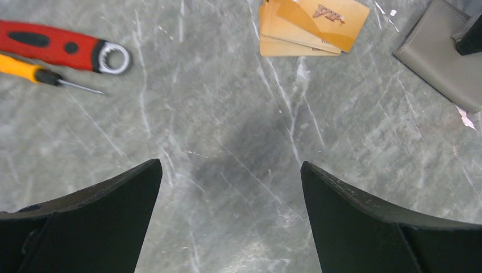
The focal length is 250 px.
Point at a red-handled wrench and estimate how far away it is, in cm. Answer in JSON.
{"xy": [64, 48], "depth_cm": 23.6}
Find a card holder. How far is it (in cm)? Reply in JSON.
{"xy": [427, 53], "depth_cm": 25.1}
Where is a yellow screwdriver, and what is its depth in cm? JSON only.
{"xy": [14, 67], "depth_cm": 23.4}
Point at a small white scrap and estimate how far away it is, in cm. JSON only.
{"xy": [467, 122], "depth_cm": 26.0}
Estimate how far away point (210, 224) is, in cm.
24.9
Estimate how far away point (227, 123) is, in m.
0.253
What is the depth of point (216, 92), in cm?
25.4
